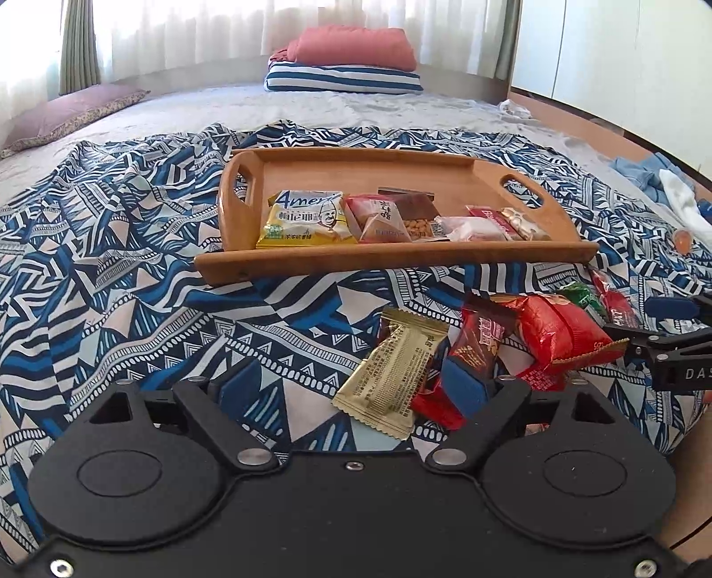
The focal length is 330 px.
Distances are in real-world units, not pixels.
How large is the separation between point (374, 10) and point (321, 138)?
4.370 feet

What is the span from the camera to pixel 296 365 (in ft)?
0.56

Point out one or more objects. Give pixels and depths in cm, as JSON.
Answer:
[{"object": "blue-and-white blanket", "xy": [111, 276], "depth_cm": 20.1}, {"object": "wooden tray", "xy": [347, 262], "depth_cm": 22.0}, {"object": "gold packet", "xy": [394, 374], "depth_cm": 16.0}, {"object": "red bag", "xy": [556, 338], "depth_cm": 15.3}, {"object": "yellow packet", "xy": [307, 220], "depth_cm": 25.1}]

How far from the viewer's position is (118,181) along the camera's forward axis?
0.36 m

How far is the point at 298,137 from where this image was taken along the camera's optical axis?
0.48 meters

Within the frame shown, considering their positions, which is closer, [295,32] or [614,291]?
[614,291]

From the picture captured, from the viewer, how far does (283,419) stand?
0.14 m

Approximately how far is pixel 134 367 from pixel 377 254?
0.17 meters

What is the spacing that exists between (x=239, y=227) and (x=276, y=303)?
73 mm

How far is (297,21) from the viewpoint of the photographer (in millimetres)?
1204

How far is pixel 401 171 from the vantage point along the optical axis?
1.337ft

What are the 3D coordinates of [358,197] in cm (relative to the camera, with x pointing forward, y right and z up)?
(26.6, 0.4, 6.8)

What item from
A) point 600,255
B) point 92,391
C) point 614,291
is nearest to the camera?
point 92,391

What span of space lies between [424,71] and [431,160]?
4.520 feet

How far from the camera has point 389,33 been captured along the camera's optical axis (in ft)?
3.75

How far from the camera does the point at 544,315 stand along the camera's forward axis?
0.17 meters

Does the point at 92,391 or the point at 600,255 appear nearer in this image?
the point at 92,391

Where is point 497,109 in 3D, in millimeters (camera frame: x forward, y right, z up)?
(1219, 628, 750)
